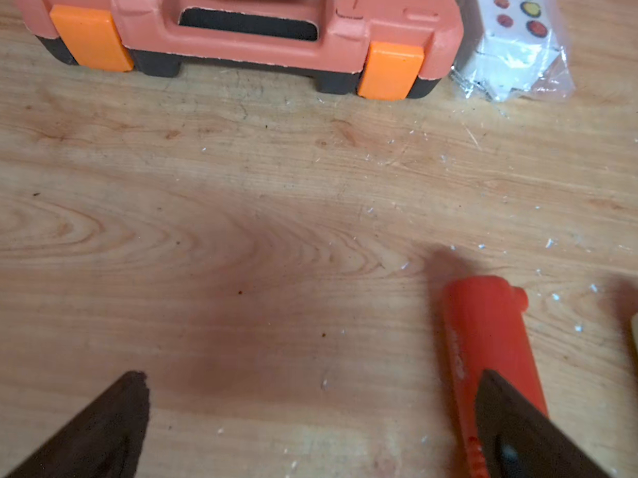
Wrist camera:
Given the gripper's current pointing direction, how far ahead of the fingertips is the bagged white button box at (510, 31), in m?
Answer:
0.198 m.
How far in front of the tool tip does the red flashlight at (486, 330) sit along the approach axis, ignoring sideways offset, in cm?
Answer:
5.4 cm along the approach axis.
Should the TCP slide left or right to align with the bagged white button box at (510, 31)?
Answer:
My answer: right.
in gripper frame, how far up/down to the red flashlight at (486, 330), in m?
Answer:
Shift 0.039 m down.
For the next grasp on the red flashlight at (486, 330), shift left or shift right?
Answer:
I'd say right.
